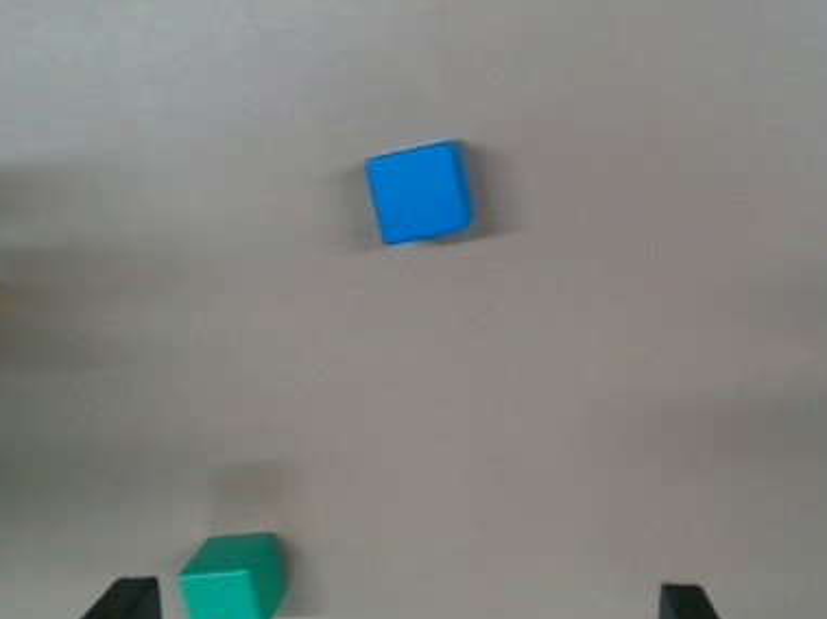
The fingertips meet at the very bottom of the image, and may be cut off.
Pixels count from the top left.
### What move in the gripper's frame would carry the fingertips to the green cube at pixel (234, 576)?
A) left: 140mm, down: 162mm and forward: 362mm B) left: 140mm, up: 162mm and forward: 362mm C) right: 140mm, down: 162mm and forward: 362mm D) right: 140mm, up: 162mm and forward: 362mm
A

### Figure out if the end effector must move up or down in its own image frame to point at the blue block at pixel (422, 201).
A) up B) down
A

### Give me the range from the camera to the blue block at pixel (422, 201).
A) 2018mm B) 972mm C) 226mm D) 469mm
D

